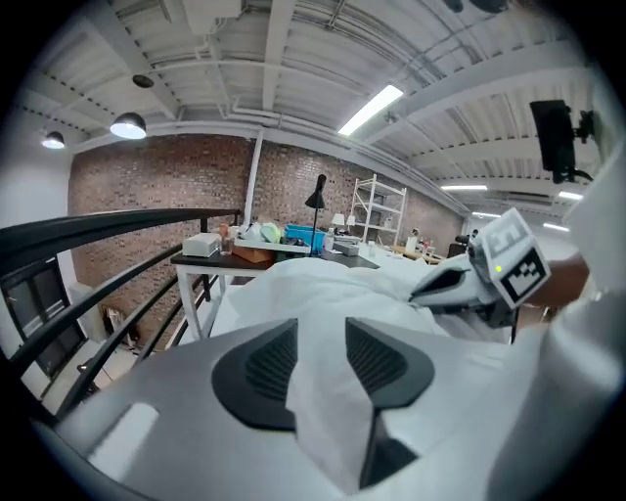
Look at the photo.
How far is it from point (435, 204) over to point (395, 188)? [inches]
85.8 inches
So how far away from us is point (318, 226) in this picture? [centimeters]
309.1 centimeters
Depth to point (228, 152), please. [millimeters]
2225 millimeters
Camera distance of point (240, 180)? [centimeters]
242.6 centimeters
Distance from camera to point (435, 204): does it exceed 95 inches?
yep
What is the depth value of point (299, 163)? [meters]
2.696 meters
